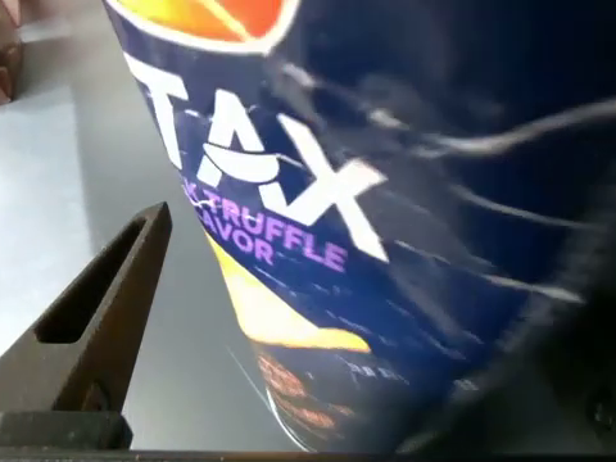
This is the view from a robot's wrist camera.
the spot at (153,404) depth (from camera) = 170 millimeters.
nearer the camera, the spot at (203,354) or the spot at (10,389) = The spot at (10,389).
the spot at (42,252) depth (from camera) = 212 millimeters.
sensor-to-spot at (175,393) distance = 172 millimeters.
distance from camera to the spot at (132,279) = 93 millimeters.
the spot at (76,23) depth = 342 millimeters.
